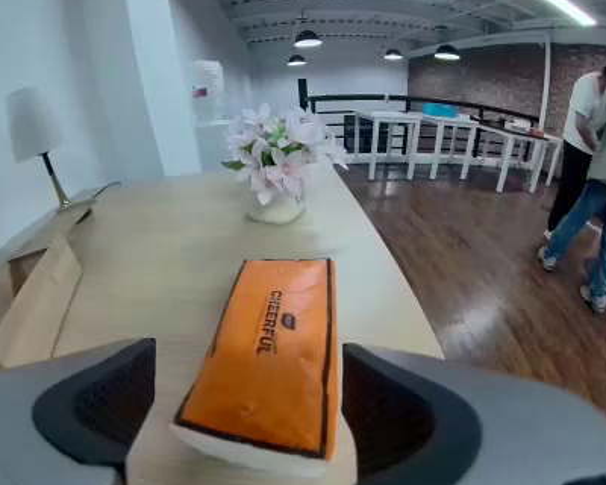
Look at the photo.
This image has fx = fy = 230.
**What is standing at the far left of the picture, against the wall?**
A table lamp with a pale shade

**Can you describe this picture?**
A gripper reaches toward an orange and white pack on a pale wooden table that also holds a pot of flowers, with people and white tables further back in a large room.

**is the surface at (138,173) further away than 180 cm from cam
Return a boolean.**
False

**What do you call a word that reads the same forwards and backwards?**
It is called a palindrome.

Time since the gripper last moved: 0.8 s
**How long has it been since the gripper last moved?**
It has been 0.8 seconds since the gripper last moved.

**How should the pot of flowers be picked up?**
Grip it gently by the white pot and keep it upright, without squeezing the petals.

